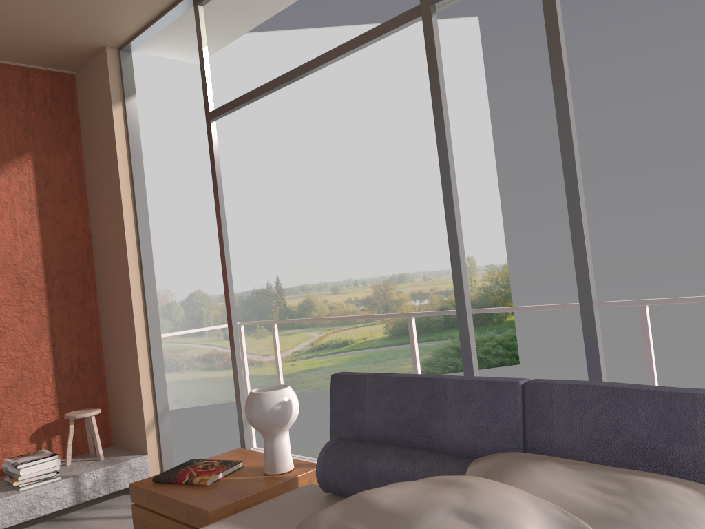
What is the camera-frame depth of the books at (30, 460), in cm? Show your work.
Opposite edges: (8, 465), (55, 453)
Physical span parallel to the image plane ≈ 31.1 cm
Apparent span = √((55 − 8)² + (465 − 453)²) = 49 px
Focal length ≈ 610 px
Depth = focal length × physical span ÷ apparent span = 610 × 31.1 ÷ 49 = 387.2 cm
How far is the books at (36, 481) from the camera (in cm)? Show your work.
Opposite edges: (4, 481), (60, 476)
Physical span parallel to the image plane ≈ 35.8 cm
Apparent span = √((60 − 4)² + (481 − 476)²) = 56 px
Depth = focal length × physical span ÷ apparent span = 610 × 35.8 ÷ 56 = 390.0 cm
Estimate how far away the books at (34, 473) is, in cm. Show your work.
Opposite edges: (3, 472), (59, 471)
Physical span parallel to the image plane ≈ 35.4 cm
Apparent span = √((59 − 3)² + (472 − 471)²) = 56 px
Depth = focal length × physical span ÷ apparent span = 610 × 35.4 ÷ 56 = 385.6 cm
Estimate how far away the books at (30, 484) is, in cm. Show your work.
Opposite edges: (4, 480), (61, 478)
Physical span parallel to the image plane ≈ 36.6 cm
Apparent span = √((61 − 4)² + (480 − 478)²) = 57 px
Depth = focal length × physical span ÷ apparent span = 610 × 36.6 ÷ 57 = 391.7 cm
